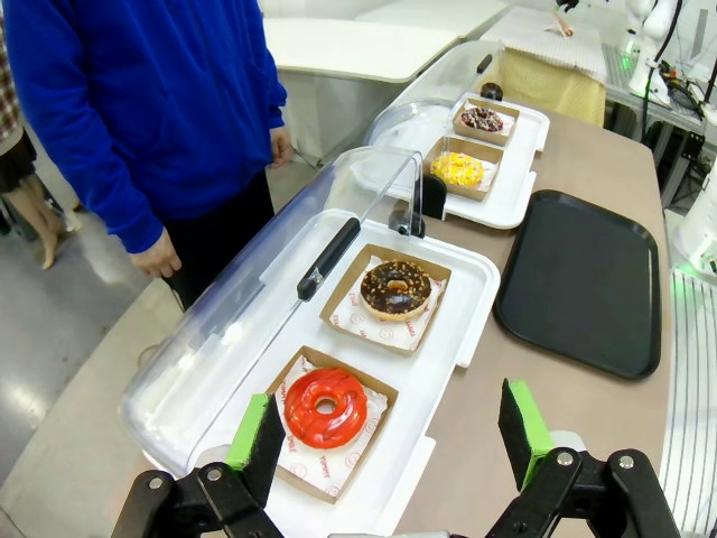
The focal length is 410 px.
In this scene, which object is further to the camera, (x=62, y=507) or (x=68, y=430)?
(x=68, y=430)

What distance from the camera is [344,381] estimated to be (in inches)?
17.14

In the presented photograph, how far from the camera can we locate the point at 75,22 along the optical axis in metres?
0.400

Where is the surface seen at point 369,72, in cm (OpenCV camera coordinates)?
(3.1, -59.9, 110.0)

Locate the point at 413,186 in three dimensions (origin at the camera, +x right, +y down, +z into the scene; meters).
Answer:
(0.073, -0.117, 0.527)

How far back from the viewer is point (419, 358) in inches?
19.29

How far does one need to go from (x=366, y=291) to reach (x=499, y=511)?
0.315 m

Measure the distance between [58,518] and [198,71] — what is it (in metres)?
1.618

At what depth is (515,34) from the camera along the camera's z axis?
1.356 metres

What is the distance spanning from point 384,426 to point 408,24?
64.47 inches

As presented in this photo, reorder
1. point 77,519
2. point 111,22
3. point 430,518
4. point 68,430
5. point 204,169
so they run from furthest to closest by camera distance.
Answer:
point 68,430
point 77,519
point 204,169
point 111,22
point 430,518

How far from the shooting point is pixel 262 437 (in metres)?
0.116

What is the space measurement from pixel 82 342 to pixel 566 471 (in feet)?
6.610

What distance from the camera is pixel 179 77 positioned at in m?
0.561

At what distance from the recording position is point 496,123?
807 mm

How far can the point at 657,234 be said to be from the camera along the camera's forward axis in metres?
0.624

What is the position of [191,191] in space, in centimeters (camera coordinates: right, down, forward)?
(-31.4, -15.7, 70.7)

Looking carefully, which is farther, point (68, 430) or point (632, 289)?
point (68, 430)

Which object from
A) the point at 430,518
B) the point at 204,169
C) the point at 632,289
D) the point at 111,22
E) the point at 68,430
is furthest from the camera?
the point at 68,430

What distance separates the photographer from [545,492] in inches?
3.05

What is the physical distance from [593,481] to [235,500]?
0.298 feet

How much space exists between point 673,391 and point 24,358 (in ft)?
7.964

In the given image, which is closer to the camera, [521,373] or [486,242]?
[521,373]
